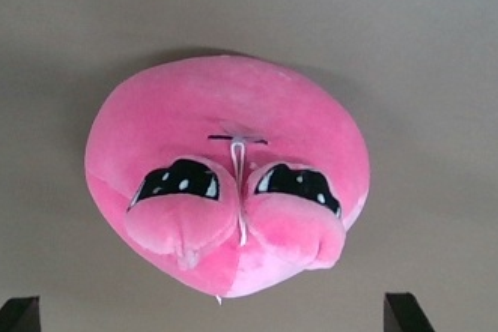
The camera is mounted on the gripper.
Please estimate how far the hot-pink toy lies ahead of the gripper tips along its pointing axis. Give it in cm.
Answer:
15.4 cm
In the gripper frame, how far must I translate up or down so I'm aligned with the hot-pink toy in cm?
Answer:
0.3 cm up
